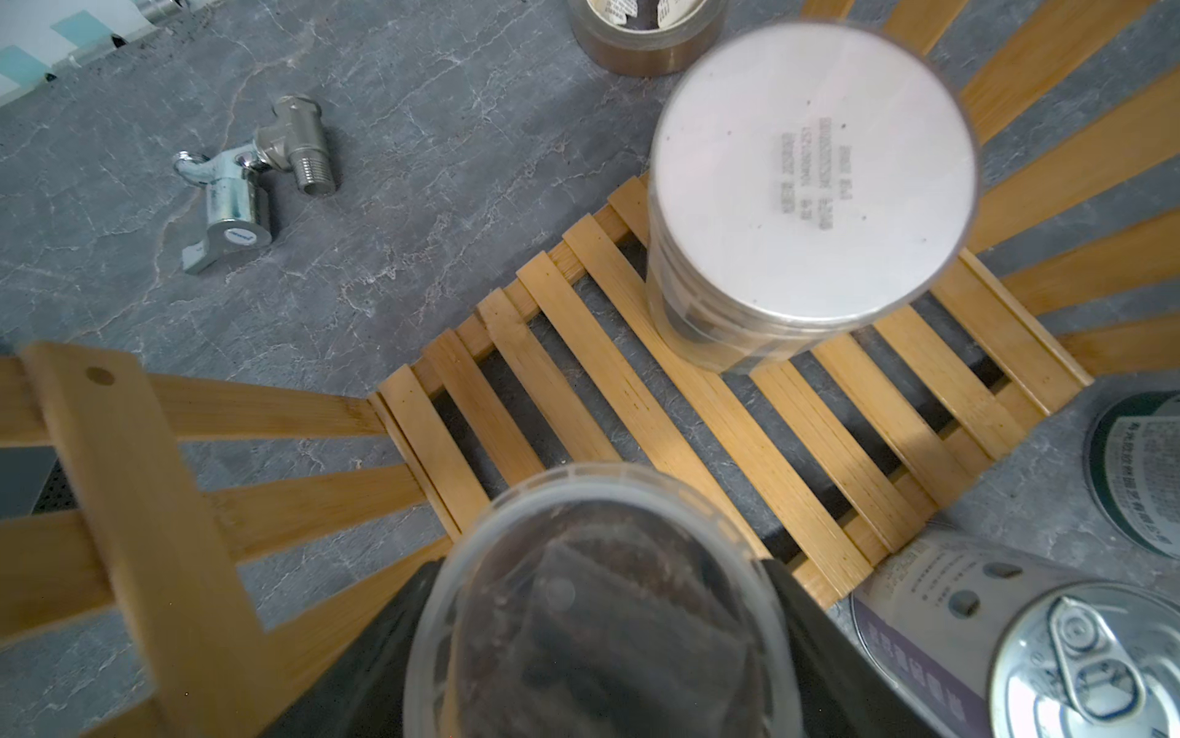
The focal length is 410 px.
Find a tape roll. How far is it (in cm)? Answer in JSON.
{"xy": [629, 52], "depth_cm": 24.1}
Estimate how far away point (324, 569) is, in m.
0.227
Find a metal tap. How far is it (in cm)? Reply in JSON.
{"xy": [289, 147], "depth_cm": 24.4}
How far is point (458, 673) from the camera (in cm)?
7.2
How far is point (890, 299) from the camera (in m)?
0.104
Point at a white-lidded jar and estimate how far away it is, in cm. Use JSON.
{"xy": [817, 167], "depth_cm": 11.2}
